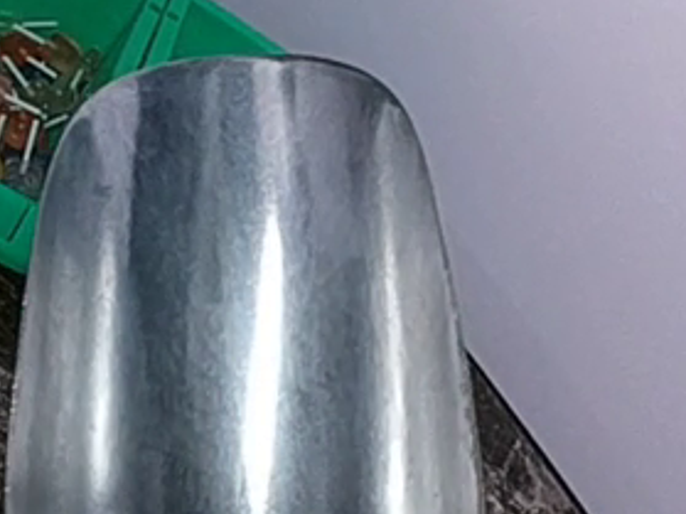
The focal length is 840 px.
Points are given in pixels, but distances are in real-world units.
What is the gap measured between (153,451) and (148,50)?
0.33 meters

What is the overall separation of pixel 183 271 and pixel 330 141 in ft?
0.08

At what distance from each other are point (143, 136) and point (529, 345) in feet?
1.63

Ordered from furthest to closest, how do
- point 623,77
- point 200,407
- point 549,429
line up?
point 549,429 → point 623,77 → point 200,407

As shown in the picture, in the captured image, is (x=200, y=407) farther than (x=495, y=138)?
No

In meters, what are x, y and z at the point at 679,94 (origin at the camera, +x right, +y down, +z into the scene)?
(0.200, -0.098, 0.469)

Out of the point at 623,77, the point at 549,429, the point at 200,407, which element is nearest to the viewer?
the point at 200,407

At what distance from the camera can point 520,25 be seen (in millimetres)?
498

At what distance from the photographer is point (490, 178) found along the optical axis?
0.54 m

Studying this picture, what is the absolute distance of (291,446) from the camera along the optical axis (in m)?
0.09

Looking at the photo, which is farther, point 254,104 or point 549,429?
point 549,429

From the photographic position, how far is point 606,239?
51.8cm

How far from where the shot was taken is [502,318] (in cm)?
56.9

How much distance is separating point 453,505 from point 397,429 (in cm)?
1.1

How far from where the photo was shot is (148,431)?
8.5 centimetres

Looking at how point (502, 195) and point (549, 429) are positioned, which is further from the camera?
point (549, 429)

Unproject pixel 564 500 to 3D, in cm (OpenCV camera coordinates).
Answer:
(15.4, 16.2, 54.6)

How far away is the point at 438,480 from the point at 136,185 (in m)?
0.05

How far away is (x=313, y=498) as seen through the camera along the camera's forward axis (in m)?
0.08

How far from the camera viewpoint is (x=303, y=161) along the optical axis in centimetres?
10.0

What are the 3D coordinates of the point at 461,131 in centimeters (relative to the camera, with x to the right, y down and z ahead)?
(7.7, -8.1, 53.9)

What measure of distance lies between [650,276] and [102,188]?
1.547 ft

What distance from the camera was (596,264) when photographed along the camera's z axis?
52.7 cm
